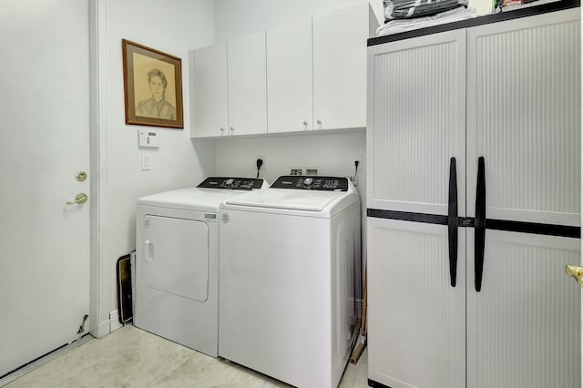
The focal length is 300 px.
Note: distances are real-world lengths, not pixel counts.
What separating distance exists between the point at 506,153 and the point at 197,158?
2.30m

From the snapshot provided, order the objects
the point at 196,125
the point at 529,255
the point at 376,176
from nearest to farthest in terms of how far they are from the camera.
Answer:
the point at 529,255
the point at 376,176
the point at 196,125

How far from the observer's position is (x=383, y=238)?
1.53m

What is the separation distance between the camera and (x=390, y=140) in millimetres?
1489

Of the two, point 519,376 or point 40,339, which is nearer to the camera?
point 519,376

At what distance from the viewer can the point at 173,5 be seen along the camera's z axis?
97.5 inches

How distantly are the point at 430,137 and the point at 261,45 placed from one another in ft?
4.83

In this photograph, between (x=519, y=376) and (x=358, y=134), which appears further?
(x=358, y=134)

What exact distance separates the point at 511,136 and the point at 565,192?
29 cm

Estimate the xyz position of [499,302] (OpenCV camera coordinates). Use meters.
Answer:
(0.89, 0.46, 1.29)

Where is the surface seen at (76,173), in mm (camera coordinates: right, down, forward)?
(-1405, -134, 1979)

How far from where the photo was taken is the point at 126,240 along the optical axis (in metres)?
2.23

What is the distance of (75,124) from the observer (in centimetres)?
196

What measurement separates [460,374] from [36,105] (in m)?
2.66

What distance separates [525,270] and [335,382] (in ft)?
3.44

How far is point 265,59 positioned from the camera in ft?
7.34

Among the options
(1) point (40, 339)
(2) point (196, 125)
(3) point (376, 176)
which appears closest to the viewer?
(3) point (376, 176)

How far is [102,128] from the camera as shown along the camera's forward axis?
202 cm

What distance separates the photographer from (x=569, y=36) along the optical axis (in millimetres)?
1139

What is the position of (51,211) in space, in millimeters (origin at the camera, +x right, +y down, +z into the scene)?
(-1485, 110, 1877)

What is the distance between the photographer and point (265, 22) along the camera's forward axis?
2570mm

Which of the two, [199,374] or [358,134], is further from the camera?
[358,134]

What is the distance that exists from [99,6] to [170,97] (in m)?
0.71
